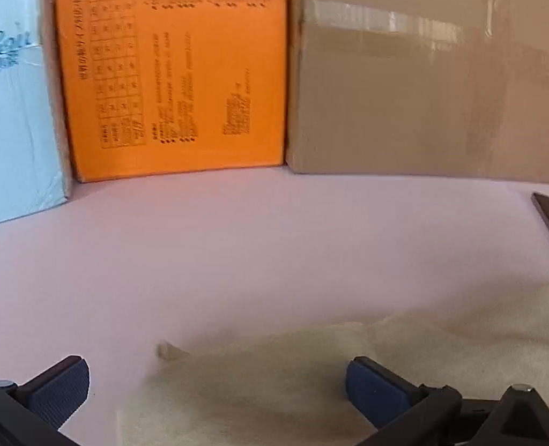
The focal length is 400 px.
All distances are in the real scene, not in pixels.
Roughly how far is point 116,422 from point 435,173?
383mm

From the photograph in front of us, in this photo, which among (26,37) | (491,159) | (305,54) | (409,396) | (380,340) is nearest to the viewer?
(409,396)

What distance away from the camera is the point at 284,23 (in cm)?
33.1

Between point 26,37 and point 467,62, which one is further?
point 467,62

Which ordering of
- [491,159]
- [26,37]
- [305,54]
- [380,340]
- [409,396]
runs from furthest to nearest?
[491,159] > [305,54] > [26,37] > [380,340] > [409,396]

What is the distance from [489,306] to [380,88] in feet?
0.712

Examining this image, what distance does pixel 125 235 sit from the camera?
27.8cm

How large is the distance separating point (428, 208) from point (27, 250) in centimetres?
33.6

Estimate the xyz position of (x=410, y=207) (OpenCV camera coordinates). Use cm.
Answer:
(12.2, -1.5, 34.4)

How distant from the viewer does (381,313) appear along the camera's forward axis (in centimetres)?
22.5

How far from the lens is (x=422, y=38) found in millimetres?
328

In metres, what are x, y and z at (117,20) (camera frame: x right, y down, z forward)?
(-0.126, -0.177, 0.292)

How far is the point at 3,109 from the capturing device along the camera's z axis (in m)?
0.244

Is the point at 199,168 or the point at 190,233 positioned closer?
the point at 190,233

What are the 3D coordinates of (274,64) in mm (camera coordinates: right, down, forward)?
(4, -146, 347)

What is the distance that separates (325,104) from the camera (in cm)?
34.8

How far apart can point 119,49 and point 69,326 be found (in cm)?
23.8

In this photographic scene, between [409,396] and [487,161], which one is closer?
[409,396]

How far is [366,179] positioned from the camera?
0.388m

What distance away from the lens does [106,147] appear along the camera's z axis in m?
0.341

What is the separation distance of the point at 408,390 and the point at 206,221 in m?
0.226

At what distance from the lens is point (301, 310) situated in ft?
0.730
